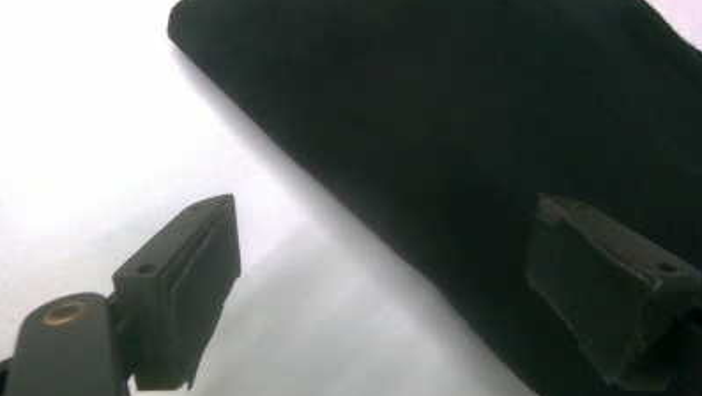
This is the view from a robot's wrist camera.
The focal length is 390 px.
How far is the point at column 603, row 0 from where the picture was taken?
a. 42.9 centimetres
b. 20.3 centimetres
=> b
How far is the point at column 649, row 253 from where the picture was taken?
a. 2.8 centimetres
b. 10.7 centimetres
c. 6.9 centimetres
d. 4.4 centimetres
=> c
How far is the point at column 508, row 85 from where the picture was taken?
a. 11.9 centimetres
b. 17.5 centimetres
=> b
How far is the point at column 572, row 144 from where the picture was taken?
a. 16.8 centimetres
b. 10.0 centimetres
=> a
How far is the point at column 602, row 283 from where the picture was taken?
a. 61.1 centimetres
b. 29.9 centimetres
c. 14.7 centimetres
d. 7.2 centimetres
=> d
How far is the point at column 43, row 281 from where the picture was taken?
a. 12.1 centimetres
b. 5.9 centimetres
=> a
